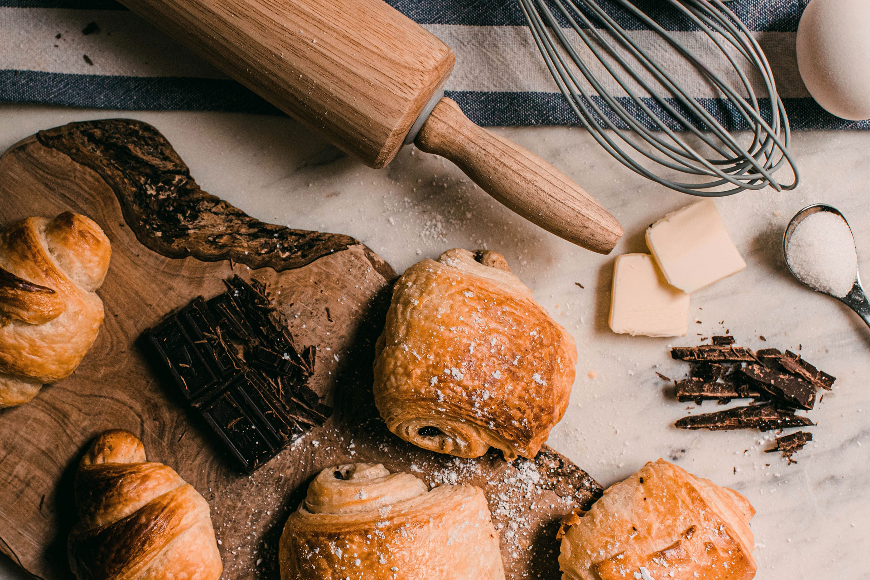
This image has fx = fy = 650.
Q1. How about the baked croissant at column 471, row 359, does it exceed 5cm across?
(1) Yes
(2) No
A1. 1

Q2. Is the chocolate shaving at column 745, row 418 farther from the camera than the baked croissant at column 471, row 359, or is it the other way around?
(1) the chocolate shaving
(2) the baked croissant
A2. 1

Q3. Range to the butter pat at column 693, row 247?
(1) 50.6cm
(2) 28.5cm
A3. 2

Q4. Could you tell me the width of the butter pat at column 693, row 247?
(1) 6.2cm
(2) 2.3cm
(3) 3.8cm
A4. 3

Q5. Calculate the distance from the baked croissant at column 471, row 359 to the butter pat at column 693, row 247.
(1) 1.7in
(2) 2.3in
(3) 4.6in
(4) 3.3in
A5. 3

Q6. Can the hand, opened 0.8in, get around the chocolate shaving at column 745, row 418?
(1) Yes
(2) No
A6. 1

